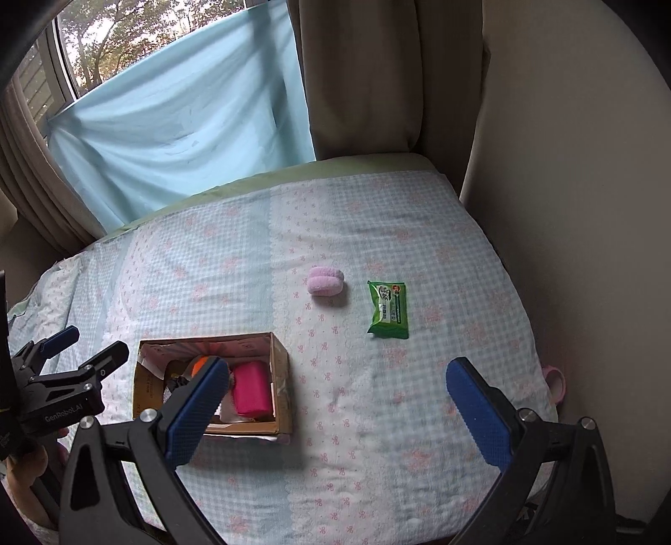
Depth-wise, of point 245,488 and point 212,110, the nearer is point 245,488.
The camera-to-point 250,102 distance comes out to 75.0 centimetres.
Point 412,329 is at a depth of 48.0 centimetres.
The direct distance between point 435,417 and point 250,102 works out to 111.4 centimetres.
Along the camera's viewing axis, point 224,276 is 60.2 centimetres out.
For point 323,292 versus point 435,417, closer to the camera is point 435,417.
